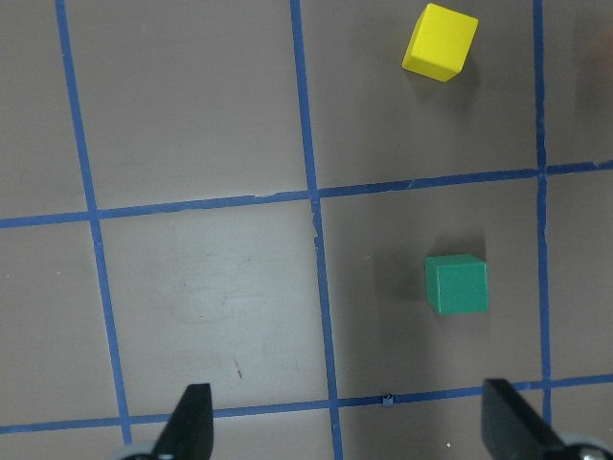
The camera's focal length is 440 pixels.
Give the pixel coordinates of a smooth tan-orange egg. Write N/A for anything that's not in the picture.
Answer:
N/A
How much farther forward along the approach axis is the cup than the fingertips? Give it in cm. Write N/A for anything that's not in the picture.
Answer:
N/A
Do we move right or left to line up with the yellow cube located at x=439, y=42? Write N/A for anything that's not in the picture.
Answer:
Easy: right.
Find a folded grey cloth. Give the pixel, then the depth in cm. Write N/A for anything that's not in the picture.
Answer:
N/A
